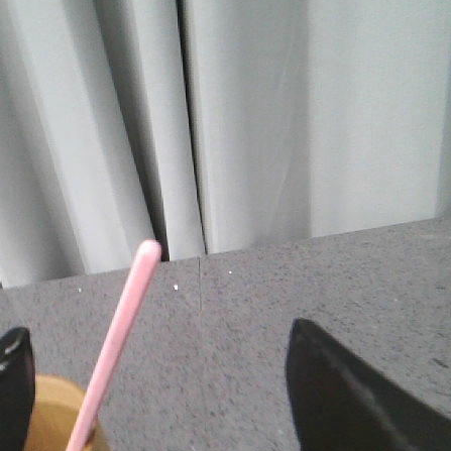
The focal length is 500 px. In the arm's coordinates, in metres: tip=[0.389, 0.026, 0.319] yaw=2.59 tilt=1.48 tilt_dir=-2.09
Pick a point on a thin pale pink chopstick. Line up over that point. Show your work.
Thin pale pink chopstick: at (148, 253)
Spot straight below the gripper: below the picture
Offset right in the picture ≈ -0.005 m
Offset up in the picture ≈ 0.042 m
Picture right, in the arm's axes = (cos(yaw), sin(yaw)) = (cos(2.59), sin(2.59)) = (-0.852, 0.524)
Picture up, in the arm's axes = (-sin(yaw), cos(yaw)) = (-0.524, -0.852)
Move = offset right × picture right + offset up × picture up = -0.005 × (-0.852, 0.524) + 0.042 × (-0.524, -0.852) = (-0.018, -0.038) m
New position = tip + move = (0.389, 0.026) + (-0.018, -0.038) = (0.371, -0.012) m
Length of the move = √((-0.018)² + (-0.038)²) = 0.042 m
Already lined up (within 0.02 m)? 0.042 ≥ 0.02, so no
